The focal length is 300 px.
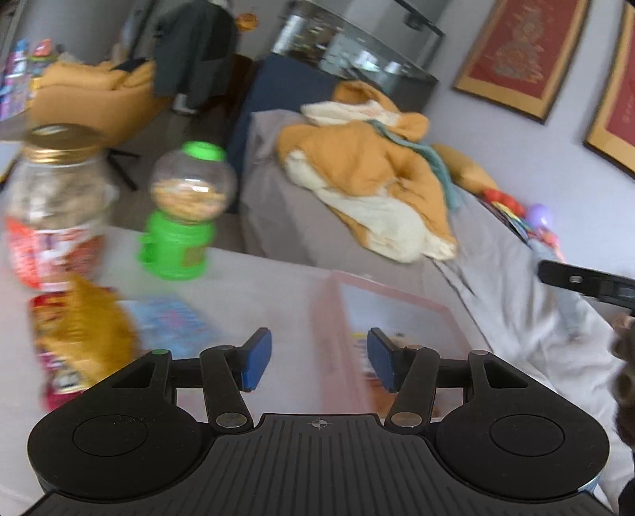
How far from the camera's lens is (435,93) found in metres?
1.54

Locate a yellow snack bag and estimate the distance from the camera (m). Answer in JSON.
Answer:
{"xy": [79, 341], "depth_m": 0.156}

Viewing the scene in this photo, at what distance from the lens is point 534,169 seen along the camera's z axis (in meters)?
0.99

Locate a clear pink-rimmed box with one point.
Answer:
[391, 306]

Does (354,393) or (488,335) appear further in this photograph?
(488,335)

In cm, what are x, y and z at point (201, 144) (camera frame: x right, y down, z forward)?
(-11.9, -11.9, 26.8)

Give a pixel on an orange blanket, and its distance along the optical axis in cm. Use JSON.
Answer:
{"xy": [369, 179], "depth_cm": 93.0}

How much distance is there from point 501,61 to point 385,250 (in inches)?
53.60

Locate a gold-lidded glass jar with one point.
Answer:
(56, 203)

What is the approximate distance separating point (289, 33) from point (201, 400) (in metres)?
1.61

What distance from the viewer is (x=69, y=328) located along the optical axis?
15.8 centimetres

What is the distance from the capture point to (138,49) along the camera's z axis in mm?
3147

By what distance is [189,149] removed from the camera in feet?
0.86

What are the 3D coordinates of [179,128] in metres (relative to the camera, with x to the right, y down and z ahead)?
(-1.351, -1.299, 2.454)

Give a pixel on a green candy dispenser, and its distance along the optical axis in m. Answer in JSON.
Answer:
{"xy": [185, 210], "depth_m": 0.279}

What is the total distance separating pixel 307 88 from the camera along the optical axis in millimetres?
1292

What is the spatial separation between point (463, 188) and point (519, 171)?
0.32 meters

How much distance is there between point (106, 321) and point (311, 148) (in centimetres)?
89.7

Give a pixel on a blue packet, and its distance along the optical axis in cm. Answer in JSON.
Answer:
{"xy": [169, 324], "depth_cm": 22.9}

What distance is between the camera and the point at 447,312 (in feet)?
1.33

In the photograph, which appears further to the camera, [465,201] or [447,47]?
[447,47]

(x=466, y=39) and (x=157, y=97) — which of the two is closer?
(x=157, y=97)

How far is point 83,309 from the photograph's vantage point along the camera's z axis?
17.7 cm
